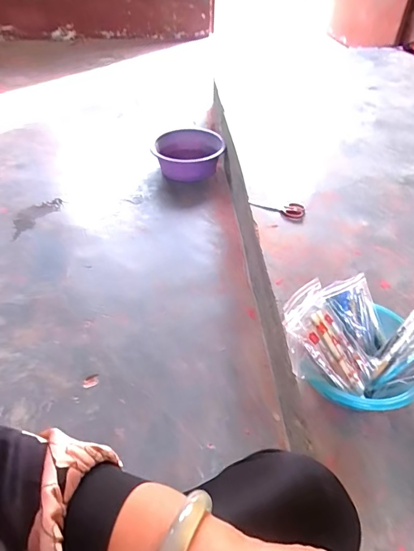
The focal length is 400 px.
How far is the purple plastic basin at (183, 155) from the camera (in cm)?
151.5
